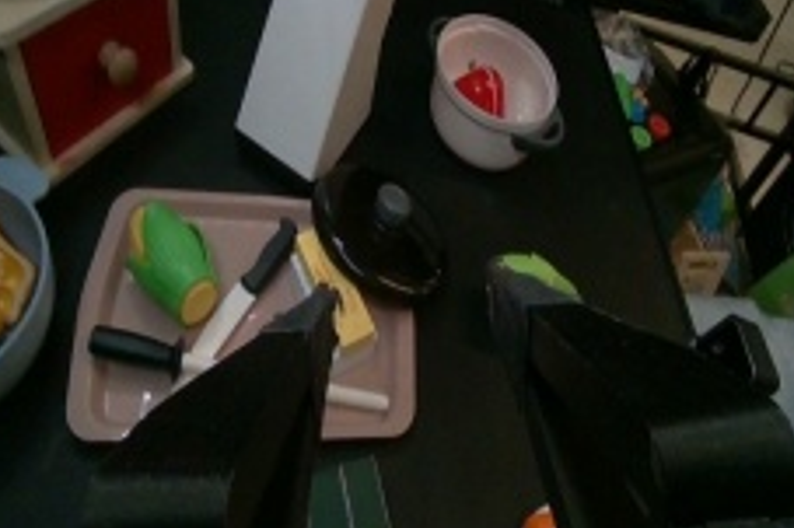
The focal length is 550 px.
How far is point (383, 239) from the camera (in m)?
0.38
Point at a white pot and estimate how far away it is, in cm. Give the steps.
Location: (473, 138)
Edge pixels: (431, 92), (557, 92)
Size in pixels = 557 - 431 = 126 px
Actual size ~ 11.2 cm
Distance from the camera = focal length * actual size / size in pixels = 550 * 11.2 / 126 = 48.9 cm
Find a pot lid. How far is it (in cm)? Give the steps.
Location: (376, 229)
Edge pixels: (342, 269), (414, 197)
Size in pixels = sqrt((414 - 342)**2 + (269 - 197)**2) = 102 px
Actual size ~ 6.7 cm
Distance from the camera = focal length * actual size / size in pixels = 550 * 6.7 / 102 = 36.1 cm
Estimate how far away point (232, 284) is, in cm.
37.0
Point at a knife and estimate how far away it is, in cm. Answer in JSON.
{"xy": [239, 302], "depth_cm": 35.5}
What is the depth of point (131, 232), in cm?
34.6
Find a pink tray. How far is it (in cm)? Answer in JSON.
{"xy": [106, 400], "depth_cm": 31.5}
